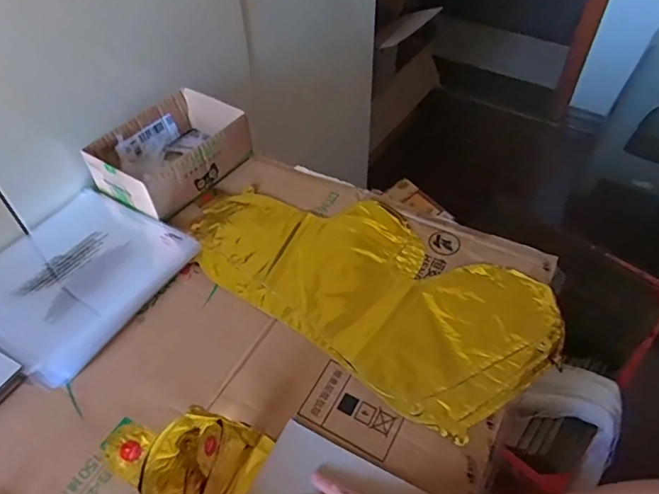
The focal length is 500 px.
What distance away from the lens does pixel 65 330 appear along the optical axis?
533 millimetres

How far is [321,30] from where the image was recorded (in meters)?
1.264

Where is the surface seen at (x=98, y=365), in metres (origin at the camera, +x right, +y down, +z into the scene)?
(-0.236, 0.121, 0.514)

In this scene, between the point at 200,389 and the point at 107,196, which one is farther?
the point at 107,196

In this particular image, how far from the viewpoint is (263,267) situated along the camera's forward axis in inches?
23.57

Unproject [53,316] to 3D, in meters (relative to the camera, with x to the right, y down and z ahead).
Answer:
(-0.299, 0.075, 0.544)

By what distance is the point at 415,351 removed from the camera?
524 millimetres

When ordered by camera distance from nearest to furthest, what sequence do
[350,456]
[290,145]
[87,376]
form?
1. [350,456]
2. [87,376]
3. [290,145]

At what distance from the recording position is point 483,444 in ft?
1.517

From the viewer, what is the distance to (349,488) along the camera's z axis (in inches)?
16.87

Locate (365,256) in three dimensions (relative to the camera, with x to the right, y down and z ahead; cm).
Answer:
(4.3, 1.1, 60.3)

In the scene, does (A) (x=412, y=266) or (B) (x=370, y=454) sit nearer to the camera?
(B) (x=370, y=454)

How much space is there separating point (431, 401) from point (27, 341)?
1.367 feet

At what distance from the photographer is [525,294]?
0.577m

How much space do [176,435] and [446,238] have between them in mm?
388

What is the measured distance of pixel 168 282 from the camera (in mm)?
587

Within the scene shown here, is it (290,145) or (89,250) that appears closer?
(89,250)

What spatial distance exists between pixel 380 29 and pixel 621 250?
133.4 cm

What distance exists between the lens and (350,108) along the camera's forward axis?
1.437m

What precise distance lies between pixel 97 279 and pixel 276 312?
213mm

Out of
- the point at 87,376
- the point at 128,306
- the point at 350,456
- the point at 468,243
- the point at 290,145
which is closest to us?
the point at 350,456

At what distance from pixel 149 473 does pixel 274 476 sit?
10.9 cm

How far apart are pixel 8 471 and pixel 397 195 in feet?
3.097
